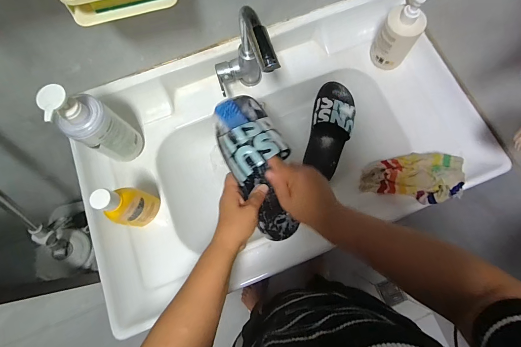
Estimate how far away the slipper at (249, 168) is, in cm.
48.5
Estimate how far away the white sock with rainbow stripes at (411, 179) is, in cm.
61.2
